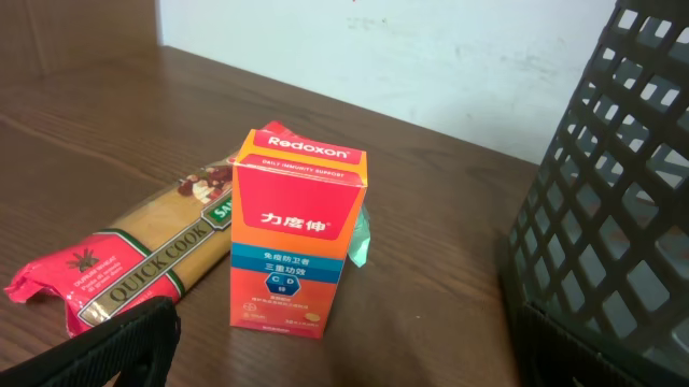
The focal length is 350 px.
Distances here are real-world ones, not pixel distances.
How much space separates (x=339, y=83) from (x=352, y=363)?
48.7 cm

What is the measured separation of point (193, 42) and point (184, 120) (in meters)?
0.28

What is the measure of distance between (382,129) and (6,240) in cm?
46.6

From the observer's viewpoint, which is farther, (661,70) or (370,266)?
(370,266)

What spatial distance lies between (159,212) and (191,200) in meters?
0.03

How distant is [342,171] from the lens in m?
0.18

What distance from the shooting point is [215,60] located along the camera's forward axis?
0.67 m

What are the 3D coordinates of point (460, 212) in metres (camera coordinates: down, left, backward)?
(0.022, -0.140, -0.431)

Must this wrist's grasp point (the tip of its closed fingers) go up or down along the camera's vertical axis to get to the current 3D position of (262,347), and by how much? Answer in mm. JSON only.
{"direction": "down", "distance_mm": 76}

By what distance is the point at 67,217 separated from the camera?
0.30 m

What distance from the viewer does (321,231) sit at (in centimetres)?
19.6

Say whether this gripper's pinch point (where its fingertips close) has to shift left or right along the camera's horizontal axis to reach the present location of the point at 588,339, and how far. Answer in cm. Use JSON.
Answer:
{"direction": "right", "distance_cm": 5.0}

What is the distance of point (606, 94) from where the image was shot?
23.2 cm

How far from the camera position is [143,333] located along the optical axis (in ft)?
0.26

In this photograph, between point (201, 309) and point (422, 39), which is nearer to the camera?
point (201, 309)

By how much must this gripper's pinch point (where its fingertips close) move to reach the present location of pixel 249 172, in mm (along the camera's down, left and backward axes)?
(-44, 47, -78)

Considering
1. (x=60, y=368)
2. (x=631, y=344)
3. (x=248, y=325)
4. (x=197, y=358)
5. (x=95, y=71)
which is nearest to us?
(x=60, y=368)

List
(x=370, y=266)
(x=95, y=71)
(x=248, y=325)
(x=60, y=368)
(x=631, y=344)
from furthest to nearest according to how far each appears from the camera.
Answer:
(x=95, y=71) > (x=370, y=266) > (x=248, y=325) > (x=631, y=344) > (x=60, y=368)

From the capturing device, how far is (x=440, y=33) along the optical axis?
532 millimetres

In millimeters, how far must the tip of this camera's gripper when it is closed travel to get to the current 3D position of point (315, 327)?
172

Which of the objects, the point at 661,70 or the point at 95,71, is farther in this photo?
the point at 95,71

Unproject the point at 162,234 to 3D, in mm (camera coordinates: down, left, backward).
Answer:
(31, 143, -269)

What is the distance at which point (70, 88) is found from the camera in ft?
1.57

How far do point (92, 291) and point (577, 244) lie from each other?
0.32 m

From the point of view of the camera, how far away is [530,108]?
0.55 m

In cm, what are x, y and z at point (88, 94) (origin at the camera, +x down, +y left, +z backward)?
(-13.8, 35.6, -47.7)

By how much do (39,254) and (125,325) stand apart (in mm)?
276
